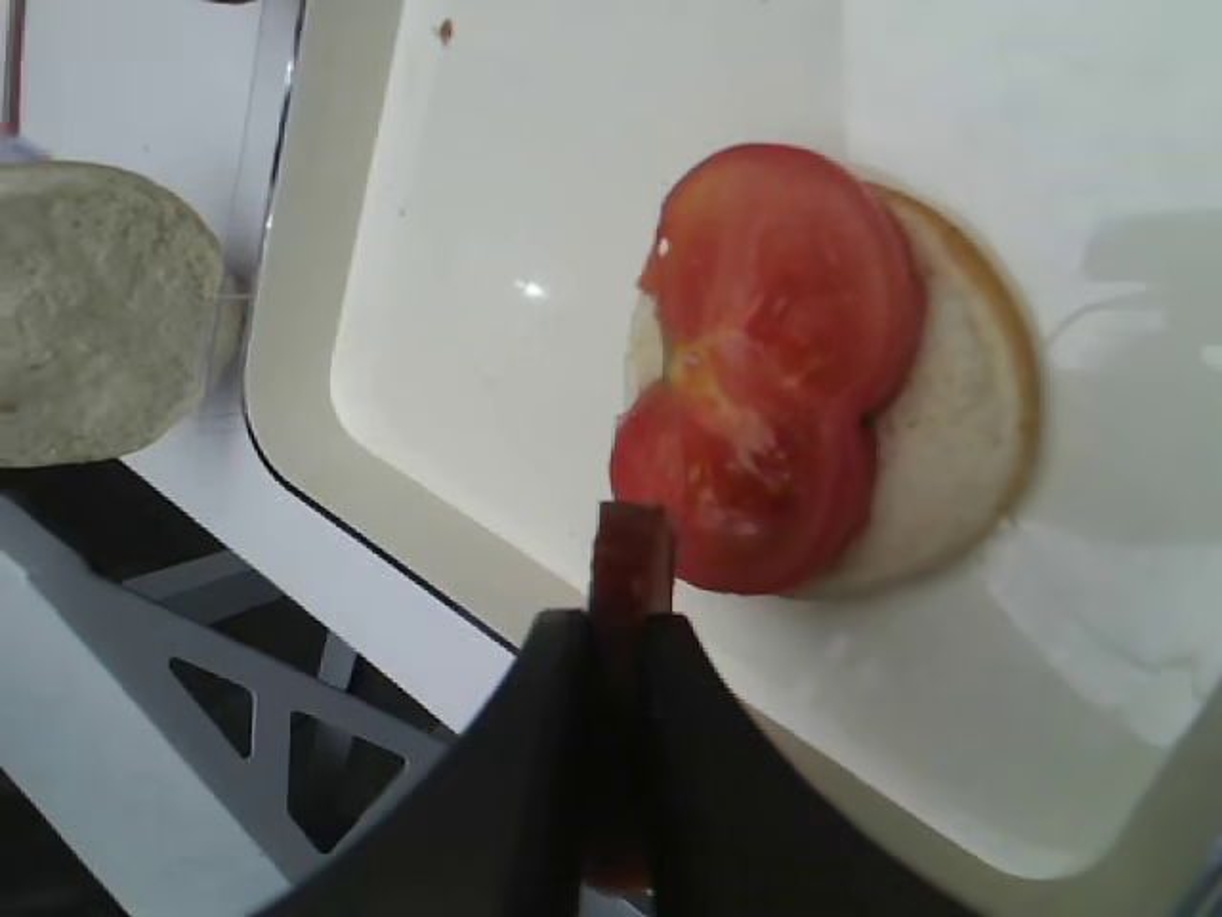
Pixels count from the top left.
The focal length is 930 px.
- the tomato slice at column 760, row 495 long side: 56 millimetres
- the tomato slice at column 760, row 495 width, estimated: 39 millimetres
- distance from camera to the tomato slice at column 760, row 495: 188 millimetres
